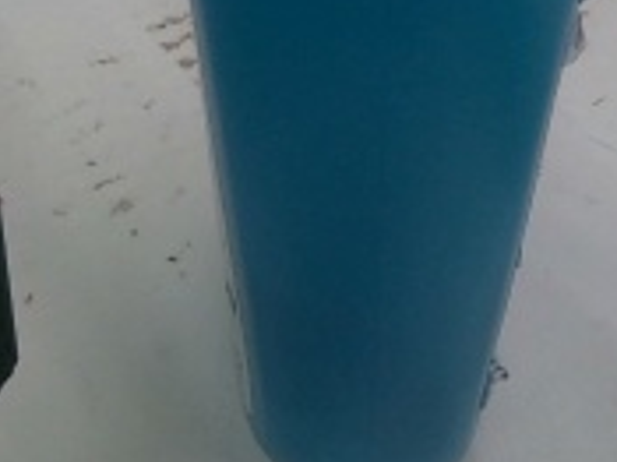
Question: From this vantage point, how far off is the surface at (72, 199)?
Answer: It's roughly 24.2 cm from the lens.

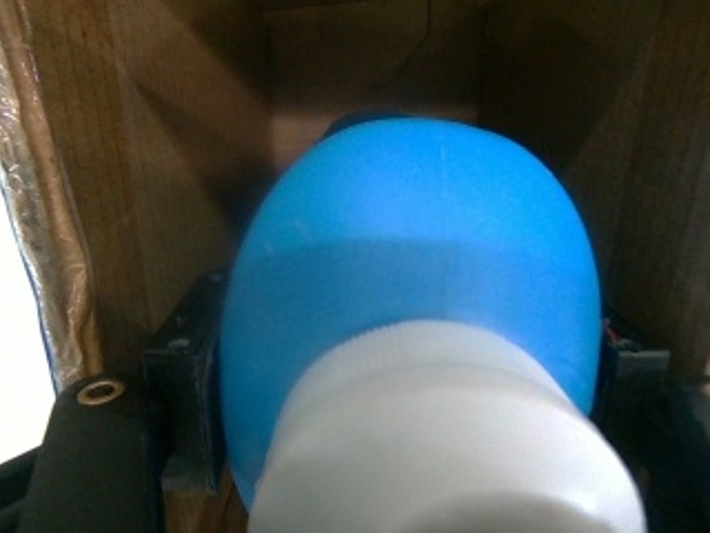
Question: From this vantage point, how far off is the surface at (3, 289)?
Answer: It's roughly 28.4 cm from the lens.

